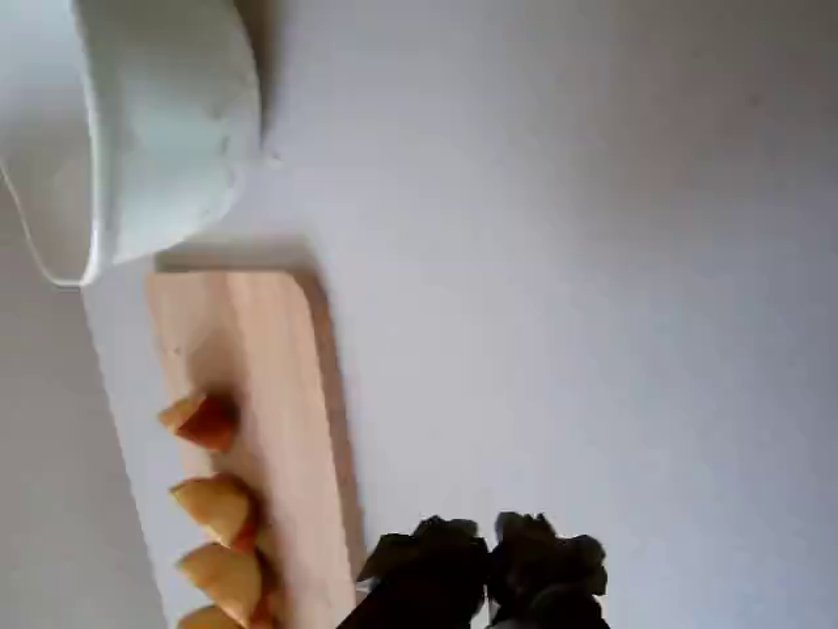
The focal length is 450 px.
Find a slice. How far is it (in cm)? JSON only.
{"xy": [219, 503], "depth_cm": 22.0}
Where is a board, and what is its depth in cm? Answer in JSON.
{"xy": [245, 334], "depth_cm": 18.6}
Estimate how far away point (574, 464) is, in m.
0.112
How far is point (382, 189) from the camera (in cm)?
12.8
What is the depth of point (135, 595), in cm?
46.4
